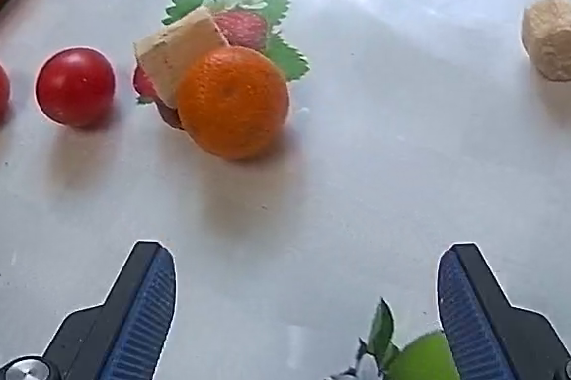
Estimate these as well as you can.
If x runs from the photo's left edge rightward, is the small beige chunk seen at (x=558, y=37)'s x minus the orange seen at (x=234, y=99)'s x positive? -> yes
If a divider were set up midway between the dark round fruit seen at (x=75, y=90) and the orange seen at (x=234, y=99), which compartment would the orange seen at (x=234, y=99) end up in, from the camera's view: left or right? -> right
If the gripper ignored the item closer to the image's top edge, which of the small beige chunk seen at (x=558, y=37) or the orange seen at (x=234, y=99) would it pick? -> the orange
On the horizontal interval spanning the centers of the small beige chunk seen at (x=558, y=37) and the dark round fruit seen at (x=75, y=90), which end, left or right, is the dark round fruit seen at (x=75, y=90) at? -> left
